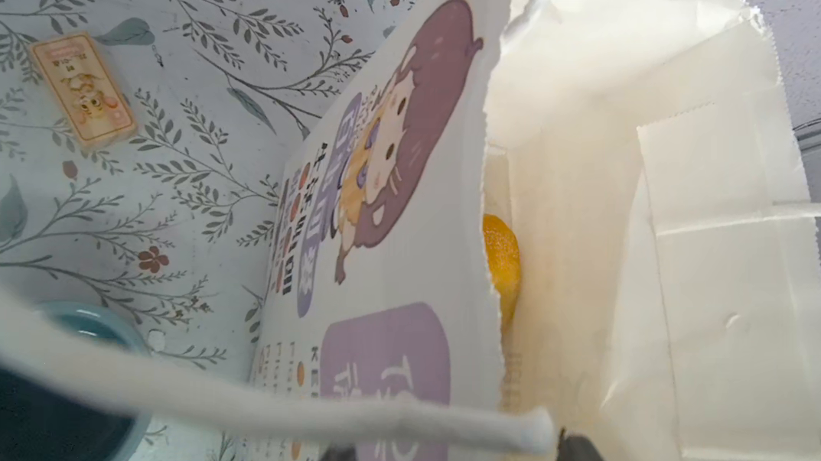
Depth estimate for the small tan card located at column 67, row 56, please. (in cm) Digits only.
28.9
